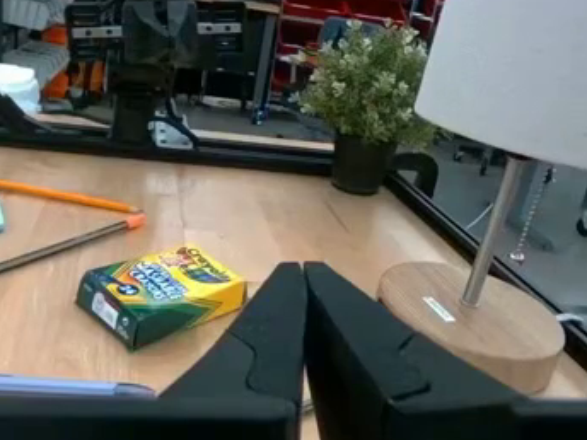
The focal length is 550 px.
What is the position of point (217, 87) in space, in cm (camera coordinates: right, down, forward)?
(-62.1, -107.0, 439.7)

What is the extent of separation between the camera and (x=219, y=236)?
553mm

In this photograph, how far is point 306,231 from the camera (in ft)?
1.994

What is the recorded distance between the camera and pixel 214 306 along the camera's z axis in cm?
40.9

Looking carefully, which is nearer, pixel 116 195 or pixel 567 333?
pixel 567 333

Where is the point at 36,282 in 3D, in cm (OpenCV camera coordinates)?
(-20.0, 4.8, 41.6)

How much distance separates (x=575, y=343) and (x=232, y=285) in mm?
276

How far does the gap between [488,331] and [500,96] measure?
0.568 ft

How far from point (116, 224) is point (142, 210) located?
0.175ft

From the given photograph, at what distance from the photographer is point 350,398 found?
74mm

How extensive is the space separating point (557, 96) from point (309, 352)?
28.3cm

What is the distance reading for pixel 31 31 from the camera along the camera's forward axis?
258.4 centimetres

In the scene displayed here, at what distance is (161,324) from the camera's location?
1.230 ft

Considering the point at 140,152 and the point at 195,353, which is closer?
the point at 195,353

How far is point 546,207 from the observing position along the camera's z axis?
3.791m

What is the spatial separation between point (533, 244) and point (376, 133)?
274.3 cm

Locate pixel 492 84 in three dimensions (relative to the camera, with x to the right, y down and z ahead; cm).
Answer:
(11.5, -8.0, 33.0)

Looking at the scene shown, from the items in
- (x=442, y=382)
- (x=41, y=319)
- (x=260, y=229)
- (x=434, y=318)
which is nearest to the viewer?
(x=442, y=382)

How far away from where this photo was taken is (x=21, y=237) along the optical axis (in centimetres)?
47.2

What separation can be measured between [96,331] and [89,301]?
2.4 cm

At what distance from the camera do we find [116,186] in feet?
2.039

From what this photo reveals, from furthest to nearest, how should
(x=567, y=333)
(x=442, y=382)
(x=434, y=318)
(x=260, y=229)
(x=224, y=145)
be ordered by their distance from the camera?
(x=224, y=145)
(x=260, y=229)
(x=567, y=333)
(x=434, y=318)
(x=442, y=382)

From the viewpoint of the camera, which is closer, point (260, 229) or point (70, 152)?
point (260, 229)
